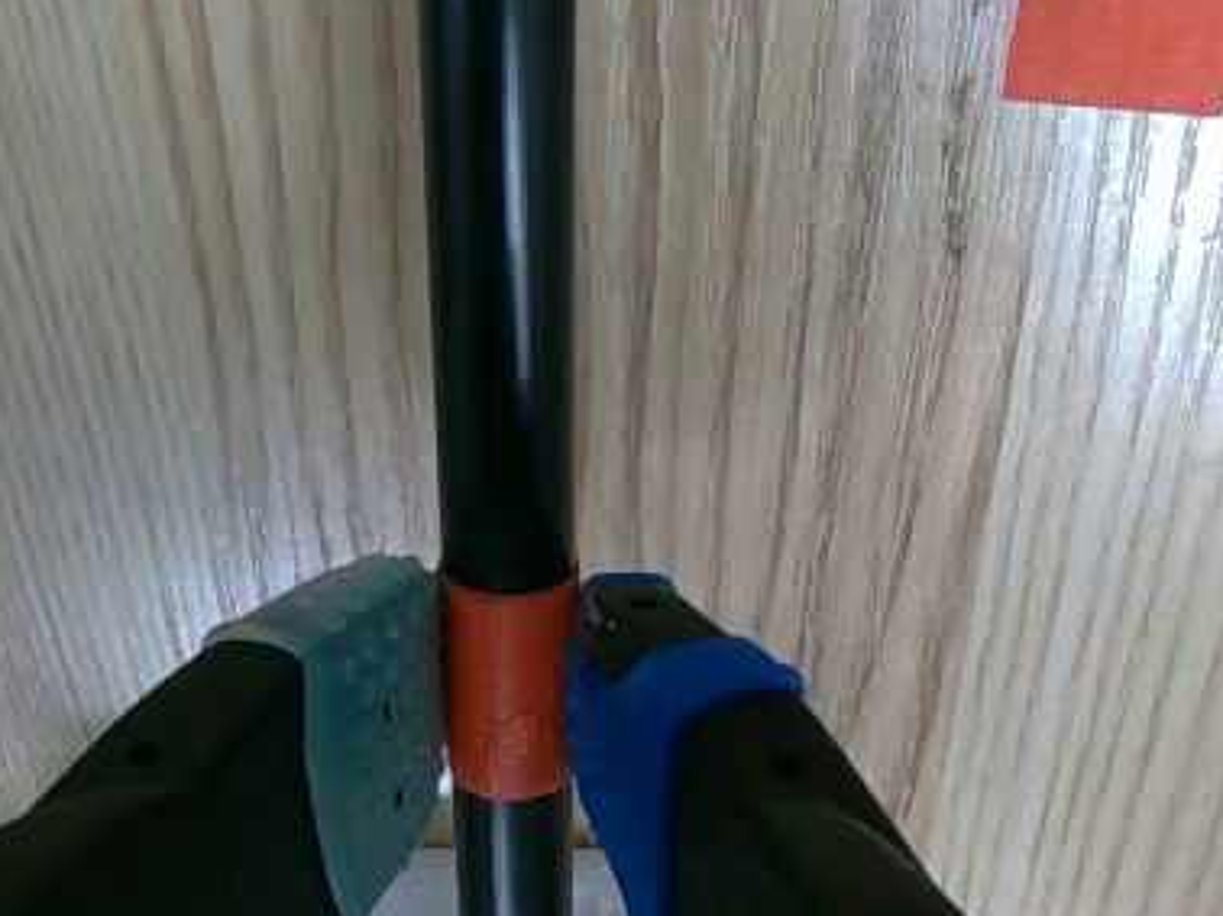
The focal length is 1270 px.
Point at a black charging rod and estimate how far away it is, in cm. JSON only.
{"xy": [493, 199], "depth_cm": 9.2}
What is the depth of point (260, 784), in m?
0.086
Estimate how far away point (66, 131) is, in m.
0.111
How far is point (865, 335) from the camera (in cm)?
12.3
